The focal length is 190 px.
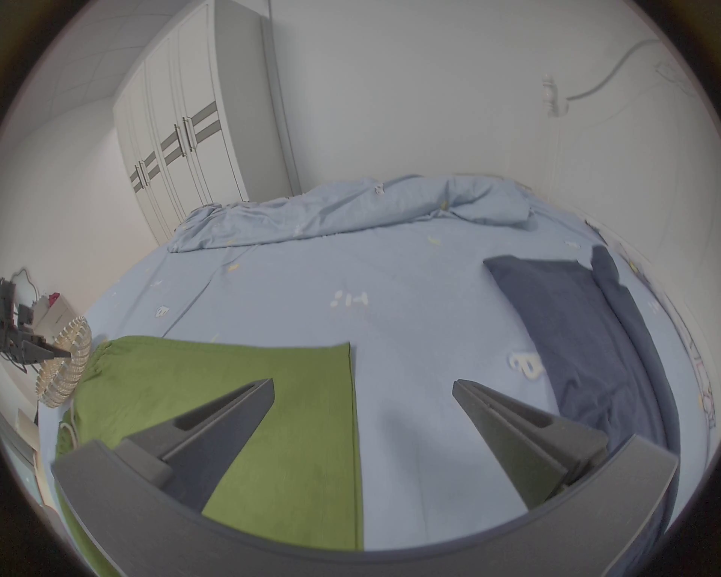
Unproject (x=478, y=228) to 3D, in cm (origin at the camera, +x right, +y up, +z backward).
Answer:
(27.8, 14.0, -40.0)

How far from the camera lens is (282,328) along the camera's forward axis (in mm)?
229

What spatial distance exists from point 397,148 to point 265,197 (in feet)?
3.009

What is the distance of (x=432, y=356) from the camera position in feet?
0.586

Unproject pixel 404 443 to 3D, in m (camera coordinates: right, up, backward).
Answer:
(0.034, -0.118, -0.121)

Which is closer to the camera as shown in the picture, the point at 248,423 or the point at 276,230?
the point at 248,423

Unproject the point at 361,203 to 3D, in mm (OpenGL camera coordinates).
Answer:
(3, 210, -455)

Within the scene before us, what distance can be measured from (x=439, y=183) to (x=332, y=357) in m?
0.495

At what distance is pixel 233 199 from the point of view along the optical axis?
1005 millimetres

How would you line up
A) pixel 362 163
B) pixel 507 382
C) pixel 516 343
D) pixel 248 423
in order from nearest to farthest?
pixel 248 423
pixel 507 382
pixel 516 343
pixel 362 163

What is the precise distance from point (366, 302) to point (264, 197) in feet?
3.985

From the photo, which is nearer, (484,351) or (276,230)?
(484,351)

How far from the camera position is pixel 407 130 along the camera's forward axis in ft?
3.326

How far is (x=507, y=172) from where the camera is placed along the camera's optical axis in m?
1.010

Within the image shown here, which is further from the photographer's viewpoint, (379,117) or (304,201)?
(379,117)

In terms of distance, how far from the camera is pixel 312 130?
110.5 centimetres

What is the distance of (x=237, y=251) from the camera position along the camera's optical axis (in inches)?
17.91

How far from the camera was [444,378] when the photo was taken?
15.8cm

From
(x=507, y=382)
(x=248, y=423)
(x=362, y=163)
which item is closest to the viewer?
(x=248, y=423)

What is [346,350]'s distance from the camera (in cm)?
19.6

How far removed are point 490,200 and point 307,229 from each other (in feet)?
1.523

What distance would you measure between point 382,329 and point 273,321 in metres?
0.141

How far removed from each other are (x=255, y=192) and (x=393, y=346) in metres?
1.242
